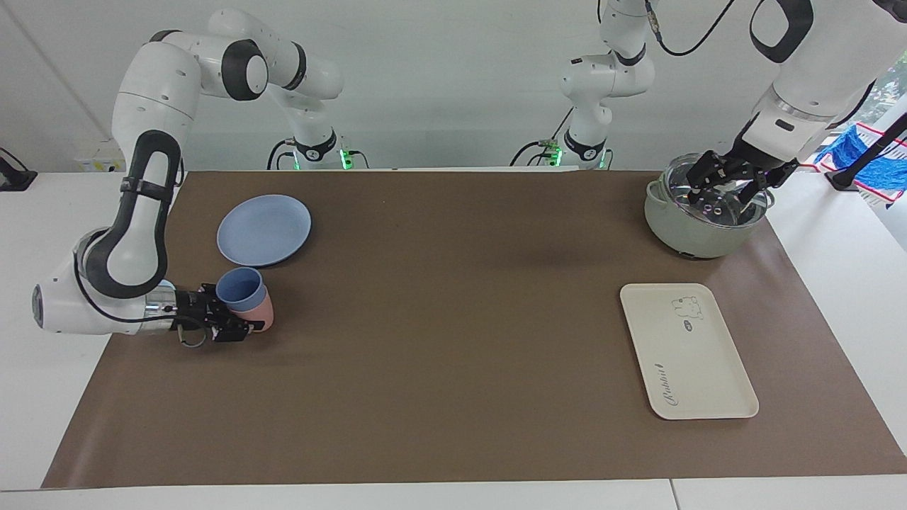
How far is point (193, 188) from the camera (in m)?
1.187
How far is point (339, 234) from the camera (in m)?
1.108
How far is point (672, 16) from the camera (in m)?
1.536
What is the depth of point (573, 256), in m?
1.085
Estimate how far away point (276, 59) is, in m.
0.949
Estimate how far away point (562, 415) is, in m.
0.859
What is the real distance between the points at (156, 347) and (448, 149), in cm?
140.1
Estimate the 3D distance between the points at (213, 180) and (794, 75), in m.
1.279
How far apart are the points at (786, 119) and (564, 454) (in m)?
0.643
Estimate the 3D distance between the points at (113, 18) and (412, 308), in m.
1.459
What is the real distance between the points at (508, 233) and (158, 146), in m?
0.758
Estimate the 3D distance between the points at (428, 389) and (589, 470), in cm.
33.4
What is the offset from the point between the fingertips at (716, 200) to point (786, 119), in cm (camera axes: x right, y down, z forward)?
-2.6, -7.8, -19.2
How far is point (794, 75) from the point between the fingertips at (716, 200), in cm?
24.4
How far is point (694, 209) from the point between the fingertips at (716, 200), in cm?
28.0
